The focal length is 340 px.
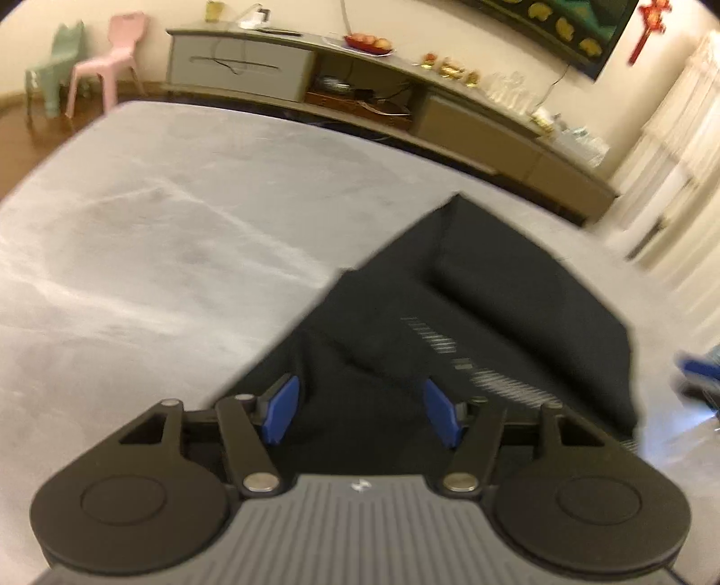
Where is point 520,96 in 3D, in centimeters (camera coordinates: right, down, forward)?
(75.0, -101.6, 130.3)

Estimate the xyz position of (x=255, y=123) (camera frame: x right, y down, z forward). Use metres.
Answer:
(-0.149, -0.242, 0.390)

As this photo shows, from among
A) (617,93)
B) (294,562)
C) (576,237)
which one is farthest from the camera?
(617,93)

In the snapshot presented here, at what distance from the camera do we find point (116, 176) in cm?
25.7

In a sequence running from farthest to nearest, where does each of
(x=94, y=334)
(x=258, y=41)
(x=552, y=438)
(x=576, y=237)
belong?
(x=258, y=41), (x=576, y=237), (x=94, y=334), (x=552, y=438)

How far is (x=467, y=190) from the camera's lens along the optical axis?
1.476 feet

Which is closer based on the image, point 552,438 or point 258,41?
point 552,438

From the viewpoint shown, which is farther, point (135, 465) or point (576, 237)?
point (576, 237)

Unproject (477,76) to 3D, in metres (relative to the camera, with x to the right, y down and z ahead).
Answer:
(0.550, -1.133, 1.347)

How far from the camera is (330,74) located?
52.29 inches

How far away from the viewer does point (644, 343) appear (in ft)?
1.288

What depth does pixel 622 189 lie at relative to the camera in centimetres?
142.7

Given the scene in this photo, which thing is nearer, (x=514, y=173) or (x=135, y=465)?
(x=135, y=465)

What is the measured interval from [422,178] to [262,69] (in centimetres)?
119.1

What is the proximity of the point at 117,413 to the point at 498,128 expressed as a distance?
1.542 metres

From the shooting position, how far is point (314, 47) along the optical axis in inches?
42.09

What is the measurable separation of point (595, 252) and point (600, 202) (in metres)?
1.366

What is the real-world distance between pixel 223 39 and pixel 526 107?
4.776 feet

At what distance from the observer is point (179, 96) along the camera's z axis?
1.339 meters

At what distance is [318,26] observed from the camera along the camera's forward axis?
4.034ft

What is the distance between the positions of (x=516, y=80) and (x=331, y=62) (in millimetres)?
901

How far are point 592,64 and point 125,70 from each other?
2438mm

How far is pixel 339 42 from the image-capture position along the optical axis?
47.36 inches
